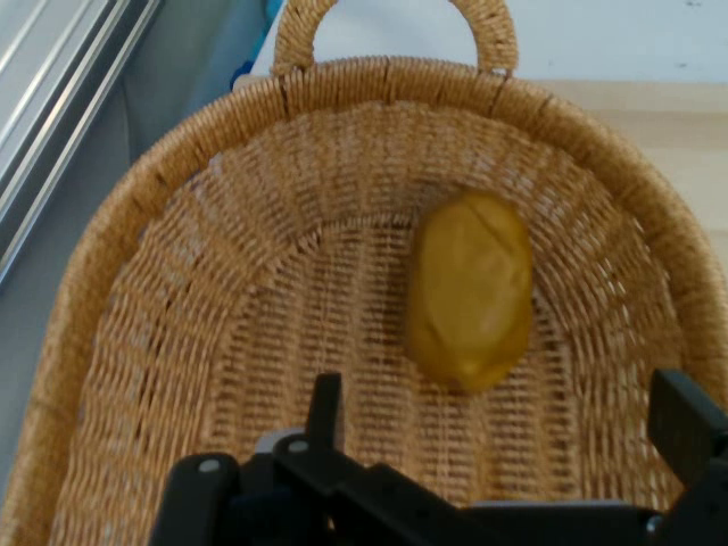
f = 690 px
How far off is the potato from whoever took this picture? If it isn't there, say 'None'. approx. 10.9 in
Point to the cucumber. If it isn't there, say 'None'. None
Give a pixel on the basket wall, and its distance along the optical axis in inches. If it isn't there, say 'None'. (x=138, y=228), 12.0 in
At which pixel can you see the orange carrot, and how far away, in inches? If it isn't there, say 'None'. None
